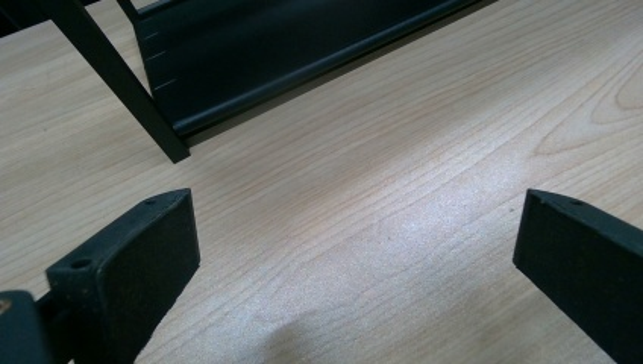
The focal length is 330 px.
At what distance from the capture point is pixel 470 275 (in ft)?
0.39

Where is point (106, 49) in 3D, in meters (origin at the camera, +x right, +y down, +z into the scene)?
(-0.093, -0.058, 0.142)

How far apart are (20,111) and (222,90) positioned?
0.20 meters

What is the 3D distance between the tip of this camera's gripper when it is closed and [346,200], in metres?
0.04

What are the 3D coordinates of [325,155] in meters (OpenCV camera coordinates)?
(0.002, -0.014, 0.172)

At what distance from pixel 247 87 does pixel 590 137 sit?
18.3cm

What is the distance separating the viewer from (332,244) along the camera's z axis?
0.14 m

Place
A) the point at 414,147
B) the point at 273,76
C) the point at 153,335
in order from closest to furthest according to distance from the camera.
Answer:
the point at 153,335
the point at 414,147
the point at 273,76

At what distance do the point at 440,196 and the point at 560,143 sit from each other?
0.06 m

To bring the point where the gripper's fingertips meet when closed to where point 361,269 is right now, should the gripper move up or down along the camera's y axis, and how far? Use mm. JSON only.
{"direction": "down", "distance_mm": 26}

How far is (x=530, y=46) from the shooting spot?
0.654ft

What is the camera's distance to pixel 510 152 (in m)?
0.15

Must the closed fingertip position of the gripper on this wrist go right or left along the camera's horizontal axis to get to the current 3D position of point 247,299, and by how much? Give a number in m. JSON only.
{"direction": "left", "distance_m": 0.038}

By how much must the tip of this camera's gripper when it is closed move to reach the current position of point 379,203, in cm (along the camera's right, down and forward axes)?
(1.7, 0.2, 3.3)

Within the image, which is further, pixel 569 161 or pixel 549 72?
pixel 549 72

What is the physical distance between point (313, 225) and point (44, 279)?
5.08 inches

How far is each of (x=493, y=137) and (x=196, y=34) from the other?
9.64 inches

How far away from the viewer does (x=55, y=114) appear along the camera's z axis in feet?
0.84

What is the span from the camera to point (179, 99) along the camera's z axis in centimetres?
21.4

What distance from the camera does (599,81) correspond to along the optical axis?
0.555ft

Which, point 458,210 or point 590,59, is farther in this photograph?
point 590,59

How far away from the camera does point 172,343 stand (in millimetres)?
123

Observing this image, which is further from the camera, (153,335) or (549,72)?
(549,72)

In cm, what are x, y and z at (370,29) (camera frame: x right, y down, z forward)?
(3.4, -10.6, 22.8)

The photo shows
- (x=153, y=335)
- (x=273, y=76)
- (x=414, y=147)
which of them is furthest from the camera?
(x=273, y=76)

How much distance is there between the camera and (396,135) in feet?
0.56

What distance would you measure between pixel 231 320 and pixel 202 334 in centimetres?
1.2
